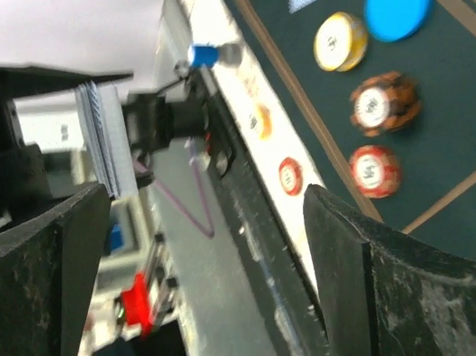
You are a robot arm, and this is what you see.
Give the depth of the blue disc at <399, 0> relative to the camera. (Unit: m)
0.264
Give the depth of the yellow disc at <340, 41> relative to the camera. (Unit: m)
0.306
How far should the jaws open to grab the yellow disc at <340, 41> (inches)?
1.8
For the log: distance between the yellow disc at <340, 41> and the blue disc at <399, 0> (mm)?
53
